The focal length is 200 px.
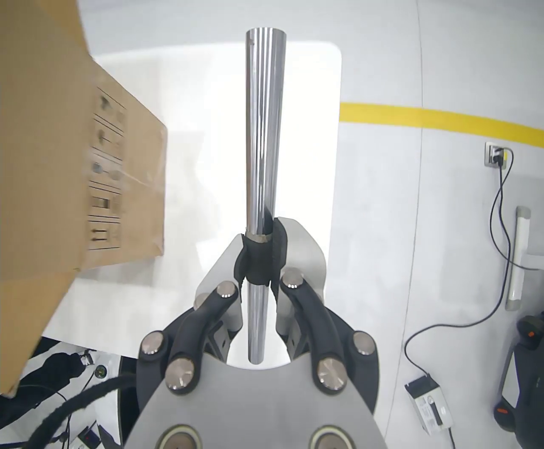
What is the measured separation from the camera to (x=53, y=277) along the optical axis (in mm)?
207

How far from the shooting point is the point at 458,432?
786 millimetres

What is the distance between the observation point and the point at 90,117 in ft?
0.694

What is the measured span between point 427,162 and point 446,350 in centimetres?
82.6

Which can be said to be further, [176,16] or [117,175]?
[176,16]

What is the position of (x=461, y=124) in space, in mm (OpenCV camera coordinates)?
(952, -497, 854)

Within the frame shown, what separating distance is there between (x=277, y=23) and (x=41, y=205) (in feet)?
4.448

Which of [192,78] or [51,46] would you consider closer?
[51,46]

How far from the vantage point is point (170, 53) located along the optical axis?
37.3 cm

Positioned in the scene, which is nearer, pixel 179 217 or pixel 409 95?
pixel 179 217

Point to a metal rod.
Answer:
(262,127)

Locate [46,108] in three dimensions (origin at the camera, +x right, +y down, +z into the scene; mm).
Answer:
(-188, -109, 166)

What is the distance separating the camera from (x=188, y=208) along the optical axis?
37.0 cm

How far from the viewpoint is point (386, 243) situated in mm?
876

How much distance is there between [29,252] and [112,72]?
42.1 centimetres

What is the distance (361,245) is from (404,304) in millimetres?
309

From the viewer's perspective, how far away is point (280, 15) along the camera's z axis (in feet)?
3.193

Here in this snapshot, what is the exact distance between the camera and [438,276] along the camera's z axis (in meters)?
0.841
